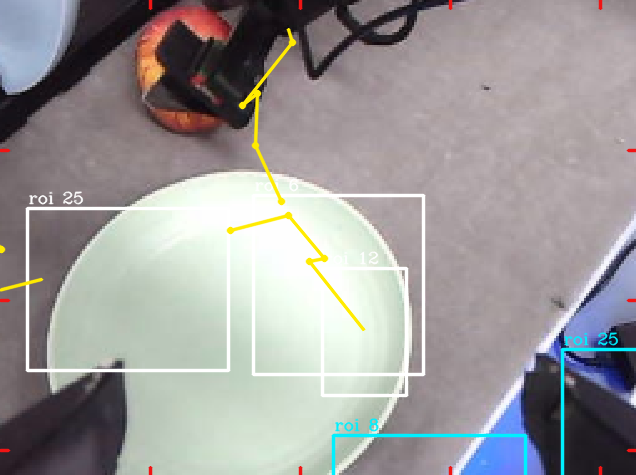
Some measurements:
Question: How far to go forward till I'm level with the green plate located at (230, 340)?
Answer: 29.7 cm

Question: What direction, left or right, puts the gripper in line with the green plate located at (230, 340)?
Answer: Left

